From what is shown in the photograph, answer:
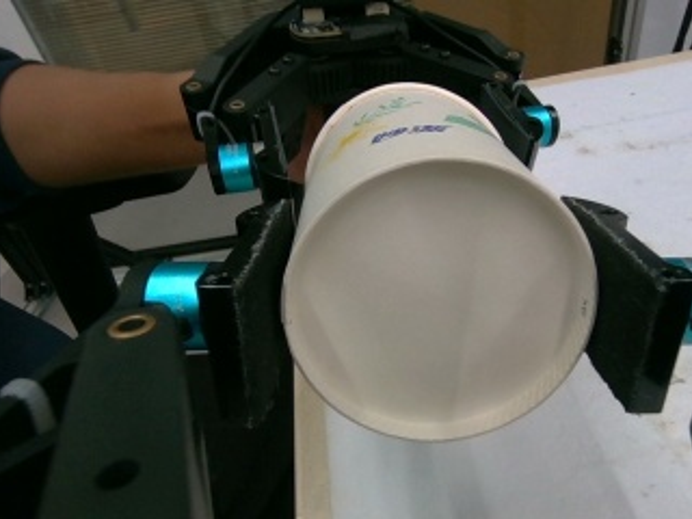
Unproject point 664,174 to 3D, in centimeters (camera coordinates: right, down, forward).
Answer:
(24.7, -6.6, 34.1)

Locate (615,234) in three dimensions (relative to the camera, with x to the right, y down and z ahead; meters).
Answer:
(0.048, -0.004, 0.079)

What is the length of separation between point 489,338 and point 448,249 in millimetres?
18

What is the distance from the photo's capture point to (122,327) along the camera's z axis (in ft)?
0.230

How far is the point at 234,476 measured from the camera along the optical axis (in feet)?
1.048

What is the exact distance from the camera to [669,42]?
65.97 inches

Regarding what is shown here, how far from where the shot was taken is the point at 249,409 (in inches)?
3.18

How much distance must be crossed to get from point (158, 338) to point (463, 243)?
0.047 metres

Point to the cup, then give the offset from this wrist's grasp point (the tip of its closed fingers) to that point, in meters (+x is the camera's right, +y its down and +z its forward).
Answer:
[440, 282], offset (-0.004, -0.003, -0.035)

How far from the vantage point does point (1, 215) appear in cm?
39.6

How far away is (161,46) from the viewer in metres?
1.707

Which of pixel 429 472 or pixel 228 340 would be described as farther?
pixel 429 472

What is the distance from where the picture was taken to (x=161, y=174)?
1.352 ft

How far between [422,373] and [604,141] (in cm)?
40.4

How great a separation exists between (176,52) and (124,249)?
0.739 meters

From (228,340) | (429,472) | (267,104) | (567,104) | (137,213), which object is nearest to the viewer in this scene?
(228,340)

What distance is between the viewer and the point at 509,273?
7.5cm

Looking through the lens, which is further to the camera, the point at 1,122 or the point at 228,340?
the point at 1,122
